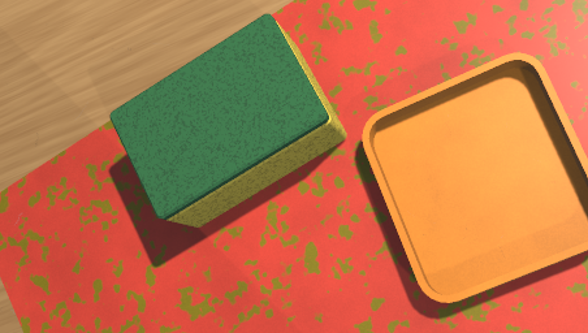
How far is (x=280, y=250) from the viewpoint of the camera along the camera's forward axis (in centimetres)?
34.2

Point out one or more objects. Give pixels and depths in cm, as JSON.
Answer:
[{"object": "sponge", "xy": [227, 125], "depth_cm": 31.6}, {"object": "tray", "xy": [485, 178], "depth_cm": 31.7}]

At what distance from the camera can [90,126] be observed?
1.260 feet

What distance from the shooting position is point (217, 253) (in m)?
0.351

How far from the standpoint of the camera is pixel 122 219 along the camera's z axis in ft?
1.210

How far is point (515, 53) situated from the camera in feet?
1.024

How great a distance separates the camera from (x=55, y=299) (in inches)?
14.63
